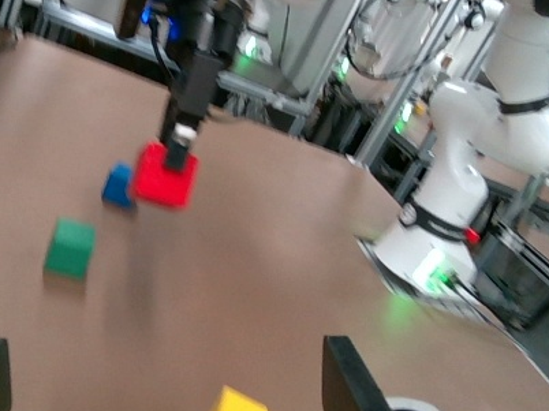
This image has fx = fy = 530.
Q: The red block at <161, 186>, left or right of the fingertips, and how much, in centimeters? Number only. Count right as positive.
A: -3.3
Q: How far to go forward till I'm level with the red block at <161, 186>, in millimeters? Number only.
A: 407
